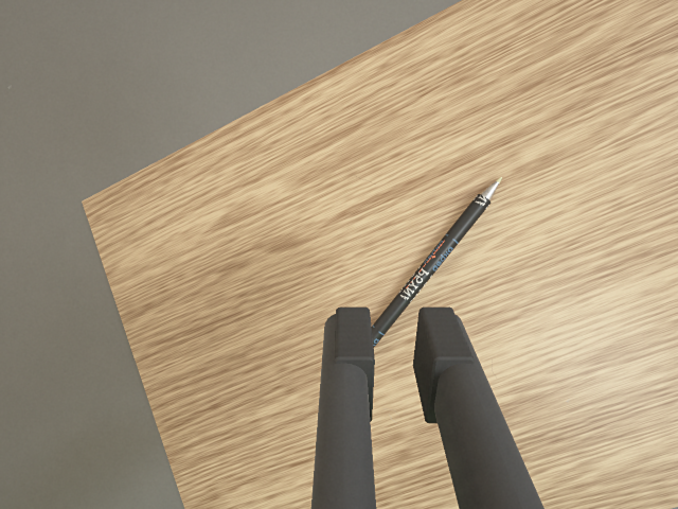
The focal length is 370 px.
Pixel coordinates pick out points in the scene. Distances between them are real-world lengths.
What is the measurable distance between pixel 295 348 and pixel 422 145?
0.14m

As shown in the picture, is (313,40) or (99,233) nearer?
(313,40)

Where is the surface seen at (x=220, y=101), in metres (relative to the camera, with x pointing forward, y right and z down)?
(0.233, -0.074, -0.096)

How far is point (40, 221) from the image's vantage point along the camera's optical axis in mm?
255

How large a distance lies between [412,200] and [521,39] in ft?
0.34

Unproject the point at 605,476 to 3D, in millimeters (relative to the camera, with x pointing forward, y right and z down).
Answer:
(183, 130, 109)

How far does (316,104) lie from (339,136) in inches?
0.96

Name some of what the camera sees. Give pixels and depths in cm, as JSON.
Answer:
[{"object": "pen", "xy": [432, 262], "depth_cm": 19.5}]

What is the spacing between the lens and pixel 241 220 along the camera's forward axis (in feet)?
0.74

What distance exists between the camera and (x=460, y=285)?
20.0cm

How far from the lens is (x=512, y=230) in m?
0.20

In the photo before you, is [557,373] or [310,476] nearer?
[557,373]

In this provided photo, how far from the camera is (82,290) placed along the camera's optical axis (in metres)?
0.25

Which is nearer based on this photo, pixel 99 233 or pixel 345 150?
pixel 345 150

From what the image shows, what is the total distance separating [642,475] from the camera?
0.590 ft

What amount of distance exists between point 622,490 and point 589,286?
99 millimetres

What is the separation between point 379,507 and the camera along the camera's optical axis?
202 mm

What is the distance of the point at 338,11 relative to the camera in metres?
0.22
